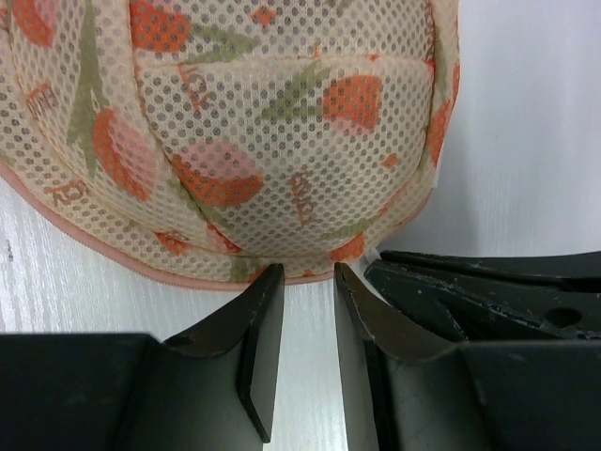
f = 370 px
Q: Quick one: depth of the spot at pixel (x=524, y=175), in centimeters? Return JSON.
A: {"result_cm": 19.9}
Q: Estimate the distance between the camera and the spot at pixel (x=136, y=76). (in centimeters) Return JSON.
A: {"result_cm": 10.6}
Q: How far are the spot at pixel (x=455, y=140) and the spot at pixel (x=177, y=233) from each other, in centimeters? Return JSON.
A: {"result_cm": 13.9}
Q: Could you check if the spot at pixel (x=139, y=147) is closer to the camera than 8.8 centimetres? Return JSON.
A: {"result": false}
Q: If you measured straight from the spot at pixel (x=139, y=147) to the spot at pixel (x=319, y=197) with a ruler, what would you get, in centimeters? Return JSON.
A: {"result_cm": 6.3}
